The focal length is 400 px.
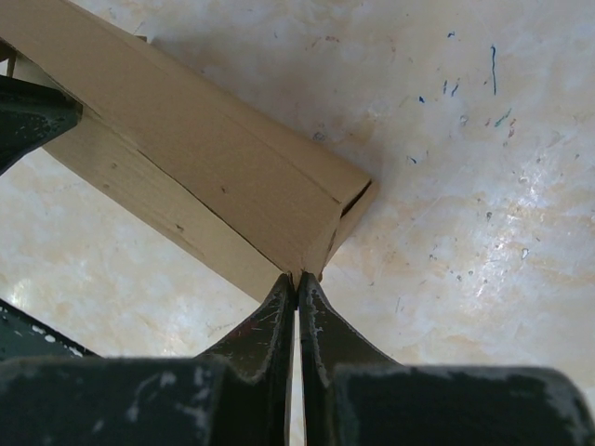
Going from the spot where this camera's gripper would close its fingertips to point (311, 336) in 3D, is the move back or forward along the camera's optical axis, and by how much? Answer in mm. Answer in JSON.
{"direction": "back", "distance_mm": 62}

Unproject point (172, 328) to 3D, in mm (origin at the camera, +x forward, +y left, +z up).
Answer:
(337, 104, -88)

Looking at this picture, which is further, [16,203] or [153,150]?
[16,203]

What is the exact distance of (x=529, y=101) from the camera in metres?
0.206

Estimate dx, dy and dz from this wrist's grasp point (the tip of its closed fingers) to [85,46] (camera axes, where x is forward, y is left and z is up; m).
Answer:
(0.008, 0.082, 0.090)

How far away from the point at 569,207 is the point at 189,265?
0.838 feet

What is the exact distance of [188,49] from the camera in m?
0.263

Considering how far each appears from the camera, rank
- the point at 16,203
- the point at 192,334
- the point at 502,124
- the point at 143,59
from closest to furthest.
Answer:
the point at 143,59, the point at 502,124, the point at 192,334, the point at 16,203

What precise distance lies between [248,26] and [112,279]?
0.766 feet

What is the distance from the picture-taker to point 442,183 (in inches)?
9.13

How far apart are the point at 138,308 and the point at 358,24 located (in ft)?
0.910

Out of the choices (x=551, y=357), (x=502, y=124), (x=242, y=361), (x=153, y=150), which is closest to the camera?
(x=242, y=361)

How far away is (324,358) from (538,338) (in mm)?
221

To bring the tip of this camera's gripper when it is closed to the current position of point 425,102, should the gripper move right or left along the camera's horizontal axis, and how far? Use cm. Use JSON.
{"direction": "right", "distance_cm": 7.1}

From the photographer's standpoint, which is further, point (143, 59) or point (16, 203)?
point (16, 203)

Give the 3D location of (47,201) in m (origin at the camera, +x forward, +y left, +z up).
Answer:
(0.345, 0.212, 0.018)

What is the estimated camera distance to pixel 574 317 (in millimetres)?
227

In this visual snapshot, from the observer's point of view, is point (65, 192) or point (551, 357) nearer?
point (551, 357)

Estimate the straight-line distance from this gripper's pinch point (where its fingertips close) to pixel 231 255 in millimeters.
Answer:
43

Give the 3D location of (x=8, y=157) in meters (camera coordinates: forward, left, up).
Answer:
(0.176, 0.125, 0.028)

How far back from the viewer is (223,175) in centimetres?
13.7

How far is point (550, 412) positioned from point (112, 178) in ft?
0.664

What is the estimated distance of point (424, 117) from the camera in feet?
0.739

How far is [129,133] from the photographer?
135 millimetres

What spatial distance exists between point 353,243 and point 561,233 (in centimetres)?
11.8

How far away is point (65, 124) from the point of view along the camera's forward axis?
0.185 metres

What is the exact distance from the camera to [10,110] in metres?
0.160
